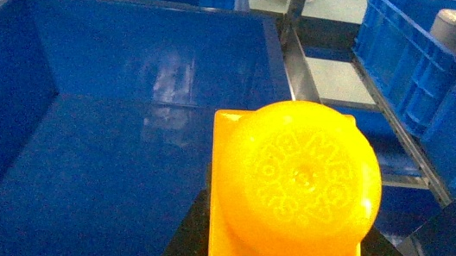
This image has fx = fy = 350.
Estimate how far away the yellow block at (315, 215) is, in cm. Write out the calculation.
True size: about 3.1 cm
Opposite edges: (210, 210), (375, 218)
Size in the image = sqrt((375 - 210)^2 + (218 - 210)^2) = 165 px
Distance from the camera = focal length * true size / size in the image = 350 * 3.1 / 165 = 6.6 cm
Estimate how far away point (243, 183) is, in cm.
6.5
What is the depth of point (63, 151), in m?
0.48
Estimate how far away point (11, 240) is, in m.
0.37
